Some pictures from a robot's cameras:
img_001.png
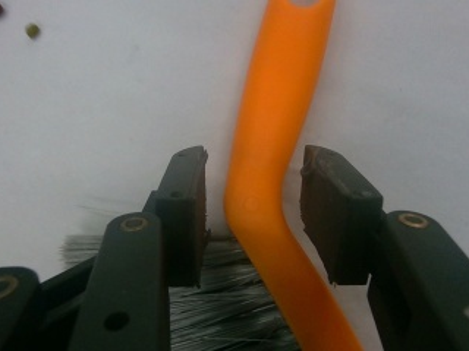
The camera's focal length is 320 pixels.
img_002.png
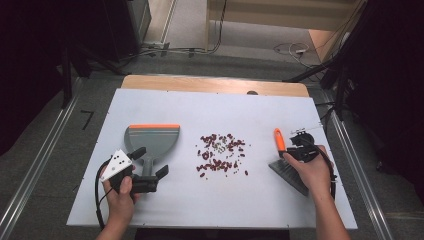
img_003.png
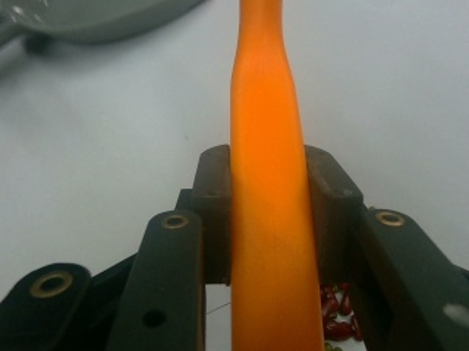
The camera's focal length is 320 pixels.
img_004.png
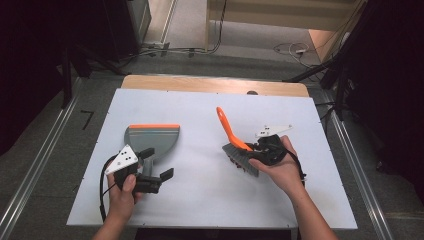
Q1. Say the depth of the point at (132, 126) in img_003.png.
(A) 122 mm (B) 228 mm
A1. B

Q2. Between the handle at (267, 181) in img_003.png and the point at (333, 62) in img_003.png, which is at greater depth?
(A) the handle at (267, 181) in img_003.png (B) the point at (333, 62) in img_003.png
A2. B

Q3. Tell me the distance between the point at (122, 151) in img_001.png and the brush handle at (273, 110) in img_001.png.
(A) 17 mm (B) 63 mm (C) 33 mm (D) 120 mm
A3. B

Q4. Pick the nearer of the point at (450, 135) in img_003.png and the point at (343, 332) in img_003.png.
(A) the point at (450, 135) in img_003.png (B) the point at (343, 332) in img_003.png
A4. B

